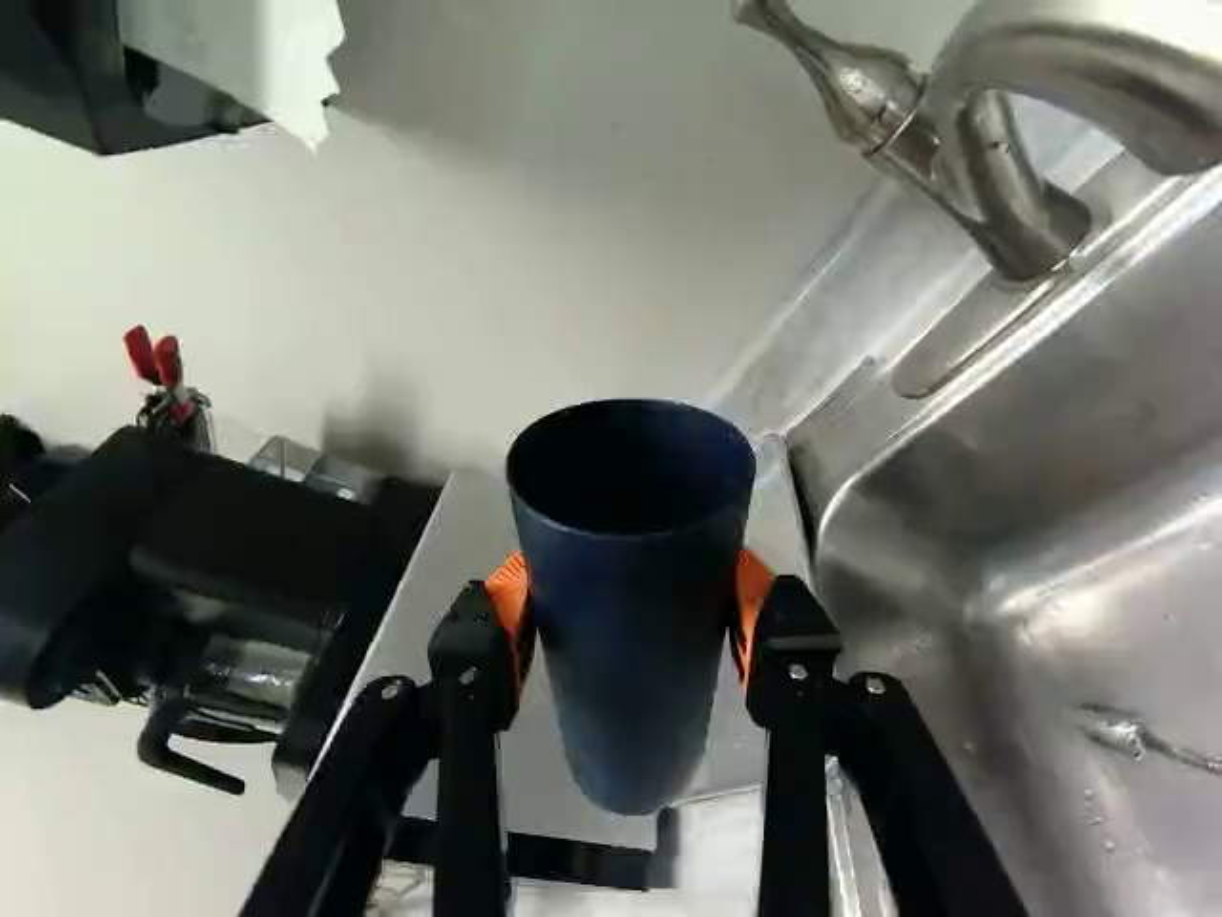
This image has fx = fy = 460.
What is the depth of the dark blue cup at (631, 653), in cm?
18.4
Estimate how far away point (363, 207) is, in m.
0.42
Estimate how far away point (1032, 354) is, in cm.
30.6
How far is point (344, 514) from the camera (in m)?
0.49
